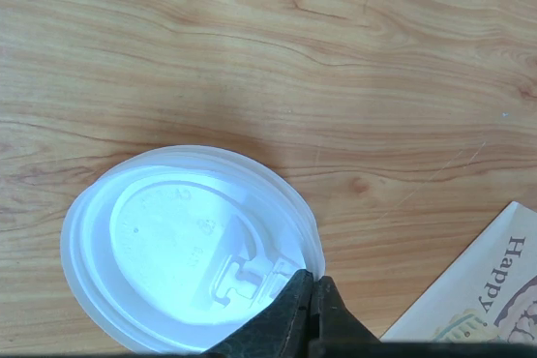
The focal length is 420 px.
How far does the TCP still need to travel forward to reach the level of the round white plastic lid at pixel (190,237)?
0.8 inches.
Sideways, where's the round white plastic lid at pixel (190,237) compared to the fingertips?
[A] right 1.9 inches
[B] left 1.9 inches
B
